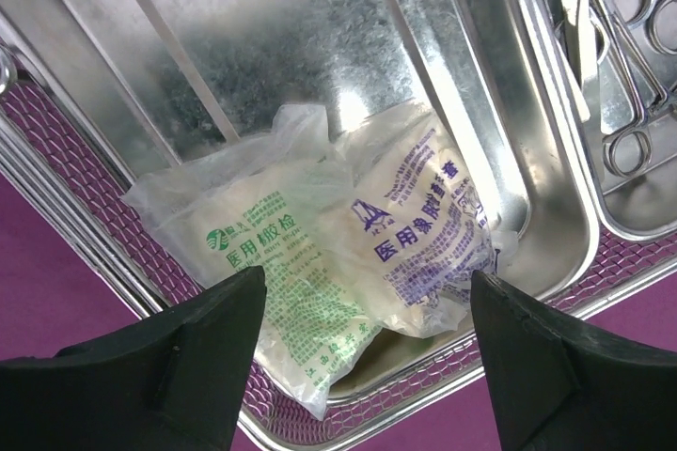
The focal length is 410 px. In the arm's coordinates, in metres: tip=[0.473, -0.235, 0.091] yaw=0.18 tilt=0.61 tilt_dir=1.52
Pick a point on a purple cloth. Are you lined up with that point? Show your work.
Purple cloth: at (48, 305)
Going straight down, the gripper lands at: (362, 266)
Gap right in the picture: about -0.152 m
Gap up in the picture: about -0.034 m
Picture right, in the arm's axes = (cos(yaw), sin(yaw)) = (cos(0.18), sin(0.18)) = (0.984, 0.179)
Picture up, in the arm's axes = (-sin(yaw), cos(yaw)) = (-0.179, 0.984)
Move = gap right * picture right + gap up * picture up = -0.152 * (0.984, 0.179) + (-0.034) * (-0.179, 0.984) = (-0.143, -0.061) m
Target = tip + move = (0.473, -0.235) + (-0.143, -0.061) = (0.330, -0.296) m
Distance to move = sqrt((-0.143)^2 + (-0.061)^2) = 0.155 m
Lined up (within 0.02 m)? 0.155 >= 0.02, so no
